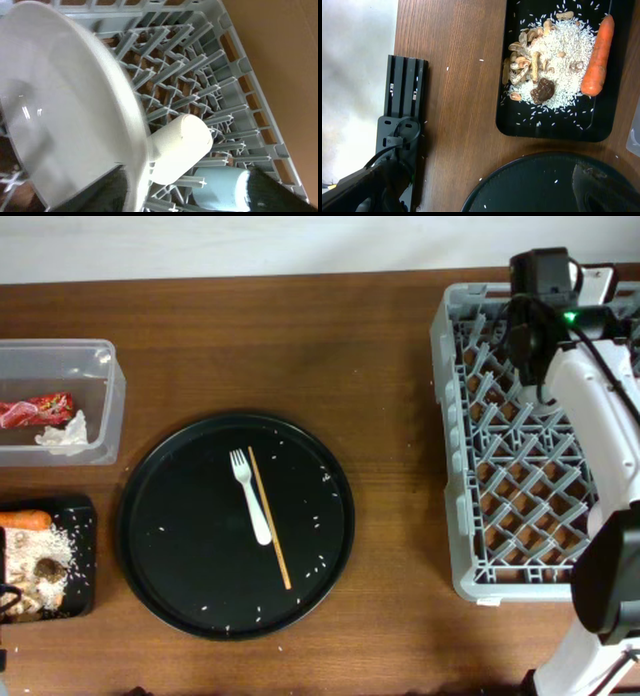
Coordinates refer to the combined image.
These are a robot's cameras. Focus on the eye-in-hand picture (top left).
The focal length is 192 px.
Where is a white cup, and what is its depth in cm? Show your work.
Location: (179, 146)
Edge pixels: (159, 129), (191, 166)
Size in the image = √((191 - 159)² + (166 - 129)²) = 49 px
Real size ≈ 6.5 cm
Distance = focal length · real size / size in the image = 192 · 6.5 / 49 = 25.5 cm
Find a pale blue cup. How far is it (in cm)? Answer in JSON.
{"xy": [221, 185], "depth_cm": 28.1}
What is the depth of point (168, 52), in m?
0.371
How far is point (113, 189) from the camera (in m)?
0.076
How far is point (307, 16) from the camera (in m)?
0.412
